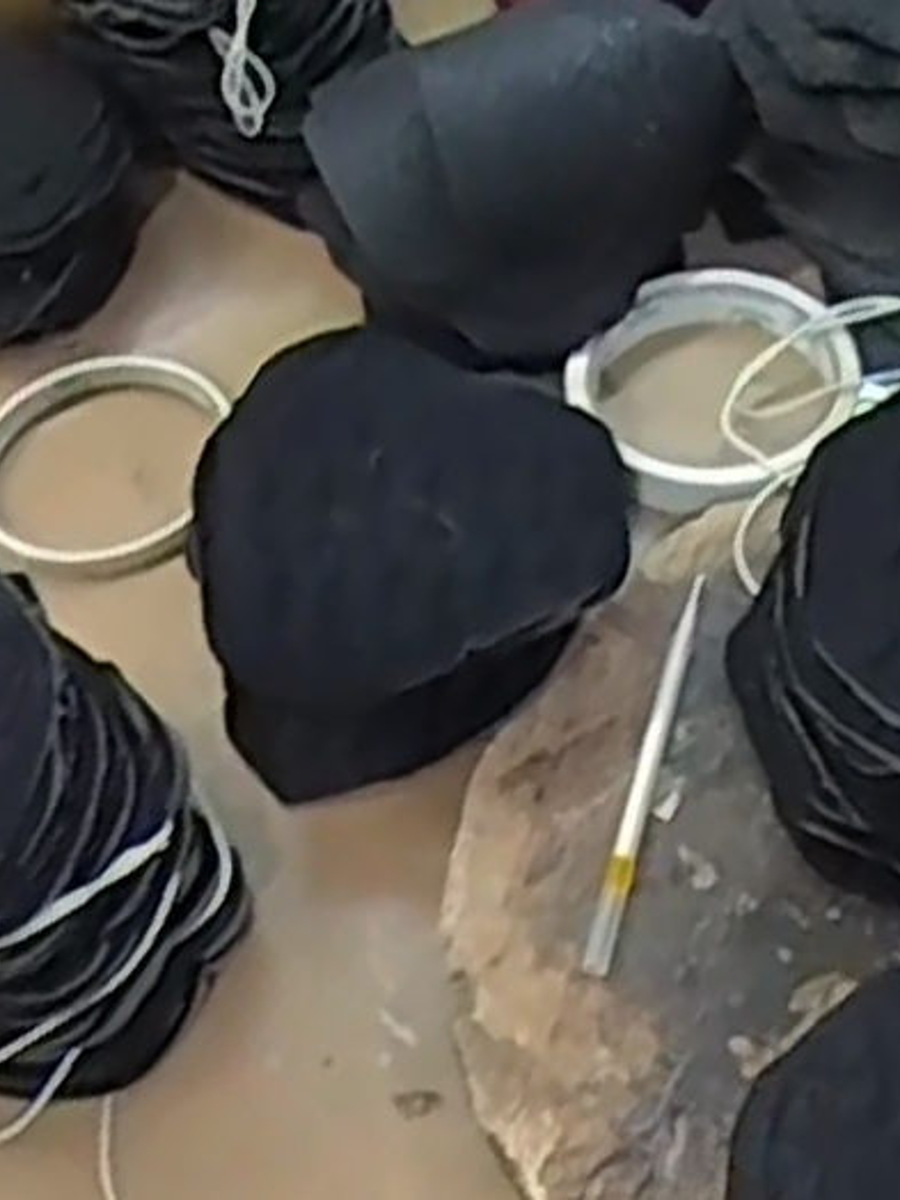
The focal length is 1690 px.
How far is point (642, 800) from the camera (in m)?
0.442
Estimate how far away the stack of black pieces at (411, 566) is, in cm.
45.7
